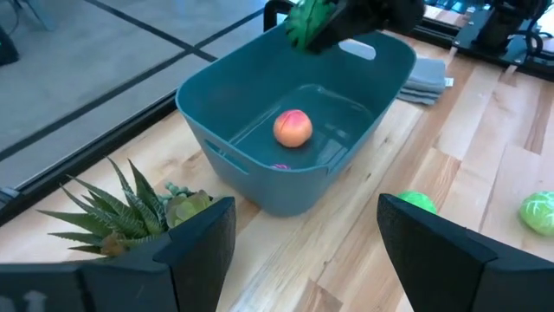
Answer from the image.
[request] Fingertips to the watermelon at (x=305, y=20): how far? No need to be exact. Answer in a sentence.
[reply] The gap between the jaw tips and the watermelon at (x=305, y=20) is about 25 cm.
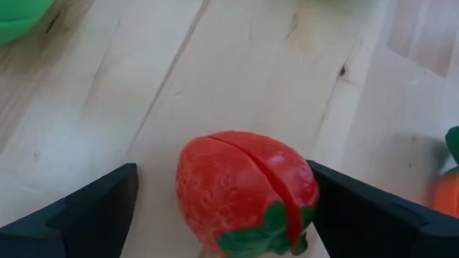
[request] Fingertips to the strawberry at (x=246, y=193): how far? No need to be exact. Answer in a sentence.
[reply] The gap between the jaw tips and the strawberry at (x=246, y=193) is about 3 cm.
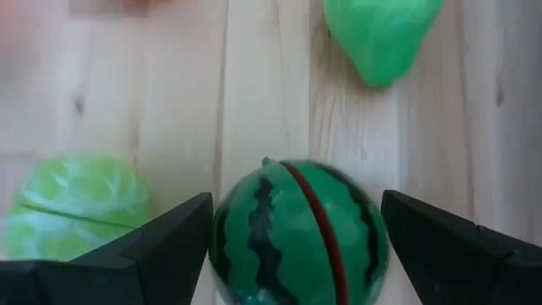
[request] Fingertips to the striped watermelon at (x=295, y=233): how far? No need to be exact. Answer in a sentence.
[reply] The gap between the jaw tips and the striped watermelon at (x=295, y=233) is about 3 cm.
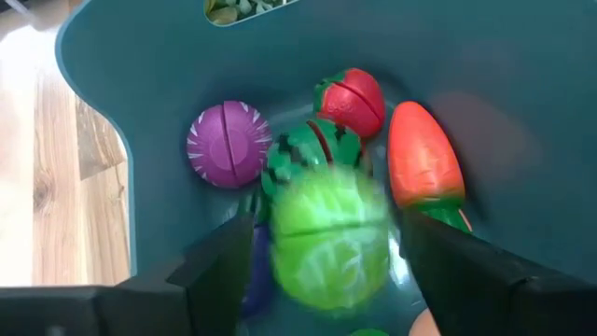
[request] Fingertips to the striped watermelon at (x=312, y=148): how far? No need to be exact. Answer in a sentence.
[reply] The gap between the jaw tips and the striped watermelon at (x=312, y=148) is about 5 cm.
